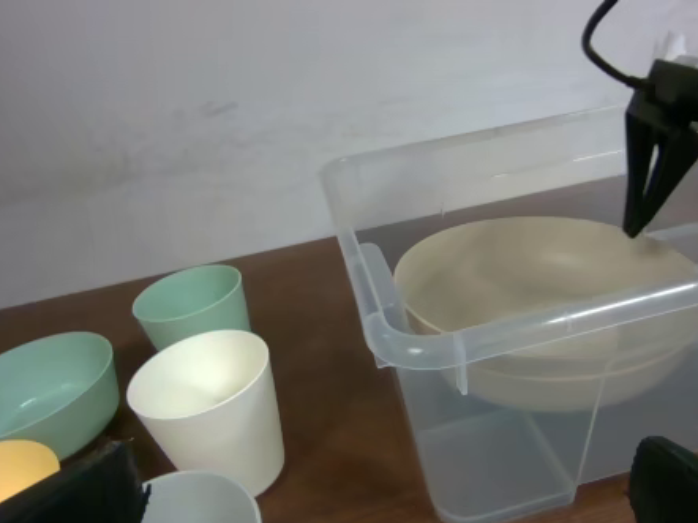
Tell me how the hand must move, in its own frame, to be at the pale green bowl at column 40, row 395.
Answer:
11.3 inches to the left / 7.5 inches down / 10.3 inches forward
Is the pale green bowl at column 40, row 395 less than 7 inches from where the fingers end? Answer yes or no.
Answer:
no
